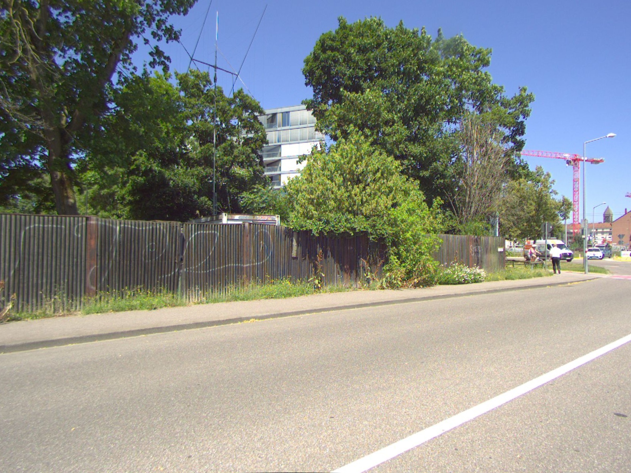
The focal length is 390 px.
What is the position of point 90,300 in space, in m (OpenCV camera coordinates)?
(-4.96, 1.36, 8.27)

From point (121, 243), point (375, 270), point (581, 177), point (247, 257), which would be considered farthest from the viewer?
point (581, 177)

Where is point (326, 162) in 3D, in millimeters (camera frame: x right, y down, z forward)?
(476, -3100, 16918)

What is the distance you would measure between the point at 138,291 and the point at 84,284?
3.82ft

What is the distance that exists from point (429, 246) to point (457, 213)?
7.42m

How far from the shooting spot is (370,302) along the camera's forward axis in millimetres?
10596

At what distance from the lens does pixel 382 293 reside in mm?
11653

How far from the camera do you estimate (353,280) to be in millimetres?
13826

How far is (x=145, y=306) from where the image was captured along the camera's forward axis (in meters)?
8.69

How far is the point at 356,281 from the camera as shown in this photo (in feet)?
45.7

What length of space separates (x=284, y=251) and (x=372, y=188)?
6103 mm

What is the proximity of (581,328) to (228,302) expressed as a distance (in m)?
7.36

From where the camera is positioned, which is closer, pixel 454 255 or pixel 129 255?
pixel 129 255

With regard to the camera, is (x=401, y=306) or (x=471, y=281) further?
(x=471, y=281)

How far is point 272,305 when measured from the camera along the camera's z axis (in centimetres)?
931

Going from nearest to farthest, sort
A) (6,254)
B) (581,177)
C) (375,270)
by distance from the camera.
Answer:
(6,254) < (375,270) < (581,177)

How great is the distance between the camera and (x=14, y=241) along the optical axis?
7558 mm

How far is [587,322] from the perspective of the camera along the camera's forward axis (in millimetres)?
7957

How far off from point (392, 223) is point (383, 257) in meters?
2.54

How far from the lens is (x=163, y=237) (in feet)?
30.7

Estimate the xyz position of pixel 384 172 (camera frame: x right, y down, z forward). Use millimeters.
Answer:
(3106, -2772, 17872)

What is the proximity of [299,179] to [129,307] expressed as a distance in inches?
417

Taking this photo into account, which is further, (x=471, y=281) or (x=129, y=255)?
(x=471, y=281)
